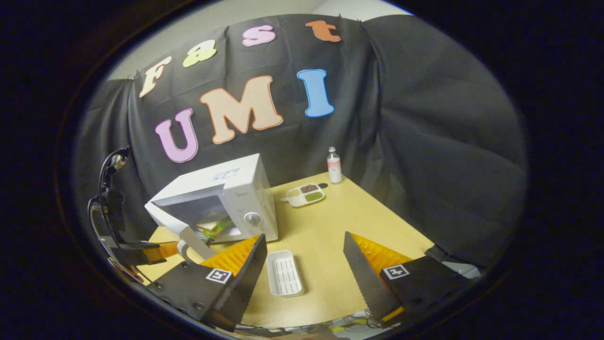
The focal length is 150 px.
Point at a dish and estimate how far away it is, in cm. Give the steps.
Position in the image: (305, 194)
Edge pixels: (283, 200), (322, 190)
Size in pixels = √((322 - 283)² + (200 - 190)²) = 40 px
Real size ≈ 17.9 cm
Depth = focal length · real size / size in pixels = 150 · 17.9 / 40 = 67.1 cm
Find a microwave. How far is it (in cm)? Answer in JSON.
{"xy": [227, 198], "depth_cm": 33.8}
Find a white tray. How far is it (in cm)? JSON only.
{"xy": [284, 273], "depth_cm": 30.1}
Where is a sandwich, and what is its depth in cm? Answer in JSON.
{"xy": [213, 227], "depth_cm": 40.7}
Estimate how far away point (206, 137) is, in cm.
62.0
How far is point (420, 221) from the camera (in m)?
0.614
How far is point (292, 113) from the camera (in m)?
0.674
